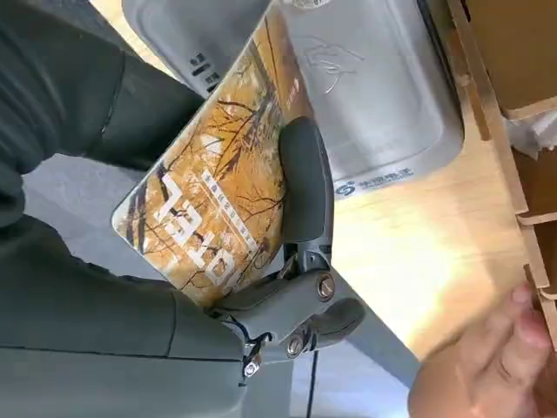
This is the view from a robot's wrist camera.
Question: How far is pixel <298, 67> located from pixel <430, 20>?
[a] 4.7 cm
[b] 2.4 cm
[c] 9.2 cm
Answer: a

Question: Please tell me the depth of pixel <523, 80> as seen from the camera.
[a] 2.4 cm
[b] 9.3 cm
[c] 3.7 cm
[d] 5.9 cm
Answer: b

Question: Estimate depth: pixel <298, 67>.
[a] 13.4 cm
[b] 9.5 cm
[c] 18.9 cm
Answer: a

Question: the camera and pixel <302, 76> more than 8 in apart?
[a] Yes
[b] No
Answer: b

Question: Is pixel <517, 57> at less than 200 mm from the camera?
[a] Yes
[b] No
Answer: a

